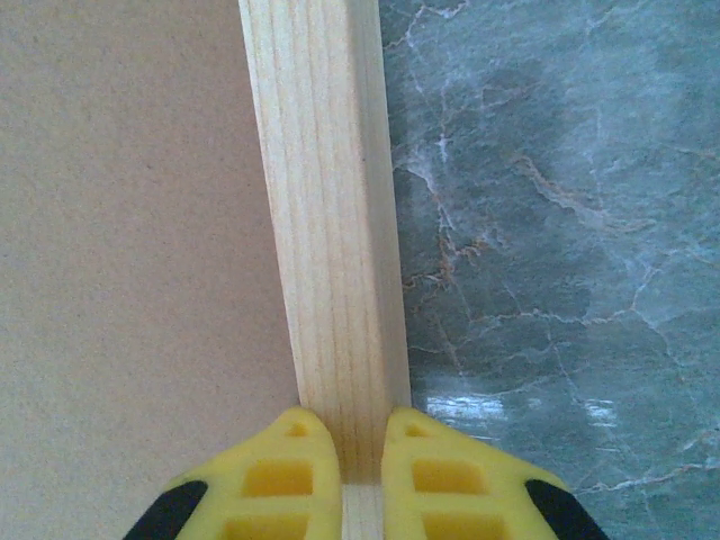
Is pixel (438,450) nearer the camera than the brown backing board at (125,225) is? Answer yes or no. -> yes
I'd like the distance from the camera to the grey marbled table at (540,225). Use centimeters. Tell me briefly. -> From the lens, the grey marbled table at (540,225) is about 9.3 centimetres away.
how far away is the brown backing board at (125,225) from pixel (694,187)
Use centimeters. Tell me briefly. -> The Euclidean distance from pixel (694,187) to the brown backing board at (125,225) measures 13.7 centimetres.
